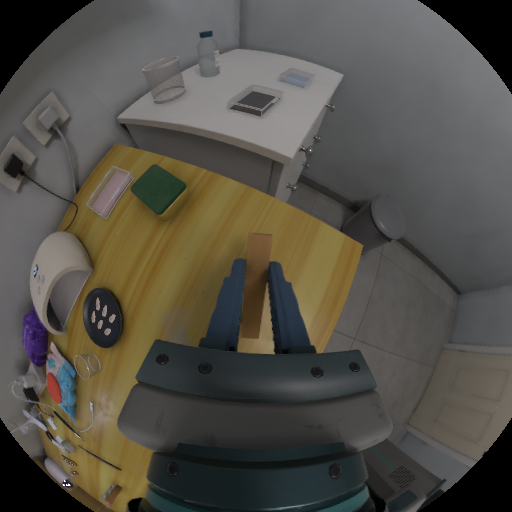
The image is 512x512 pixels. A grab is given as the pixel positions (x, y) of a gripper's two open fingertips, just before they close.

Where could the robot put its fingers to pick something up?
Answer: [[144, 212], [178, 176]]

